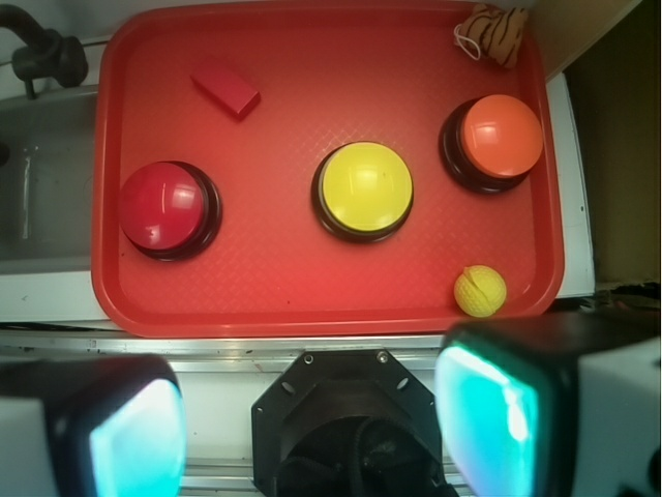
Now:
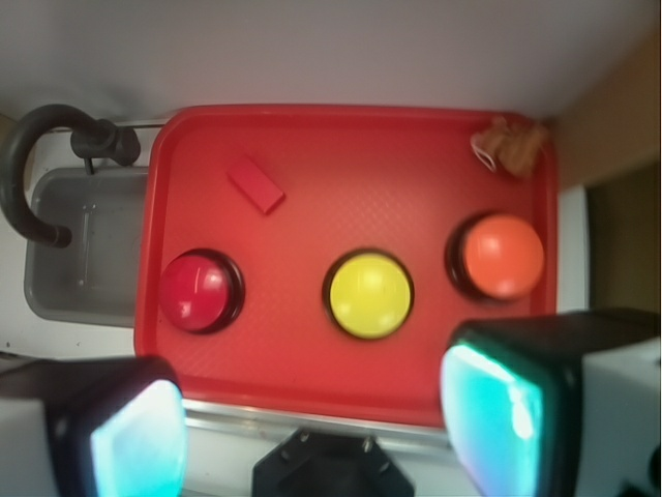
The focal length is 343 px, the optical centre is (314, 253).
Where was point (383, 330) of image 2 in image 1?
[385, 225]
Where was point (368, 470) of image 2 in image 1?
[386, 388]
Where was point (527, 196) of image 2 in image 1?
[513, 83]
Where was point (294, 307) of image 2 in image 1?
[281, 218]
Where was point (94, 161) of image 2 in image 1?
[36, 83]
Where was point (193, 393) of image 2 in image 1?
[173, 333]
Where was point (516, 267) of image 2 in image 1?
[517, 144]
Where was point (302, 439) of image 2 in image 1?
[307, 362]
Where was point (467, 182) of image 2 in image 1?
[452, 72]
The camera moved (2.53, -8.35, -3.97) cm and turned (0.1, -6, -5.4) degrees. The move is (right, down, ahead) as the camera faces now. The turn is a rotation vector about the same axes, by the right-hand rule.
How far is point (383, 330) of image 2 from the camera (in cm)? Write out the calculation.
Match in image 1: (385, 225)
Lens distortion: small
Corrected for the turn = (385, 225) rotated by (-0.1, 6, 5.4) degrees = (426, 234)
Parallax in y = 234 − 330 = -96 px
Pixels from centre = 234 − 253 = -19 px
Depth = (focal length × move down − pixels from centre × move ahead) ÷ parallax = (343 × (-8.35) − (-19) × (-3.97)) ÷ (-96) = (-2864.05 − 75.43) ÷ (-96) = -2939.48 ÷ (-96) = 30.6 cm
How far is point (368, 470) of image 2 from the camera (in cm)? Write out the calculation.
Match in image 1: (386, 388)
Lens distortion: too large to triangulate
Estimated depth ≈ 30.1 cm
